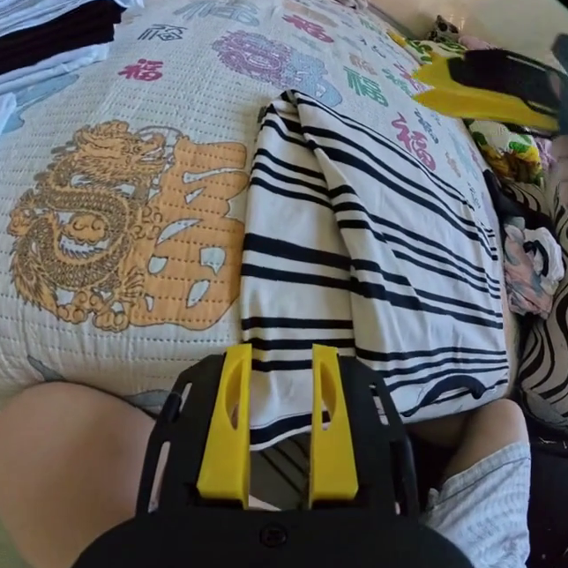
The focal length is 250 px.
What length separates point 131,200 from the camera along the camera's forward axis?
0.132 meters

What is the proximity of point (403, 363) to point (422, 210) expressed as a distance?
172 millimetres

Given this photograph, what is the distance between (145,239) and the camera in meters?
0.131

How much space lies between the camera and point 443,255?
0.254m

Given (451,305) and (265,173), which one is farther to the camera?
(451,305)

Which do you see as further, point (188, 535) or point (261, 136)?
point (261, 136)

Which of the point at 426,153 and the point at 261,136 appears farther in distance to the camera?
the point at 426,153

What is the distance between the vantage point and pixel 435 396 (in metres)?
0.212

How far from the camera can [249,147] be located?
0.181m

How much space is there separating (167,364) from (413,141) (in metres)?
0.418

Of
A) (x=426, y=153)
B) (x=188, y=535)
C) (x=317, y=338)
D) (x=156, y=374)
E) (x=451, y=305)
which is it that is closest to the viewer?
(x=188, y=535)

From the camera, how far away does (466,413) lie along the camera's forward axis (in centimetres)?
36.3

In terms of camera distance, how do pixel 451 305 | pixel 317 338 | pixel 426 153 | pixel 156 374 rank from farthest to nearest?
pixel 426 153
pixel 451 305
pixel 317 338
pixel 156 374

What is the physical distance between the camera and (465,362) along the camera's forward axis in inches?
9.81

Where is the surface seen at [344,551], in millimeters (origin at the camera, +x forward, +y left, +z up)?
(30, -14, -54)

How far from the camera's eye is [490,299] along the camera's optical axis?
309 mm

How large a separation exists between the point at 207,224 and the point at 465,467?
1.568ft

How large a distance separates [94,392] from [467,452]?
514 millimetres

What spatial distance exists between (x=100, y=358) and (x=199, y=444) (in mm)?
91

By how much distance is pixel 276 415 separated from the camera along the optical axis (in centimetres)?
14.4

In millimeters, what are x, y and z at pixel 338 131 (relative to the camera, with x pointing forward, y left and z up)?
(201, -47, 137)

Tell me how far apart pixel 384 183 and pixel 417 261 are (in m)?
0.082

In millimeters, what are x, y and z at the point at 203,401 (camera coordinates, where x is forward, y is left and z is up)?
(79, 29, -41)
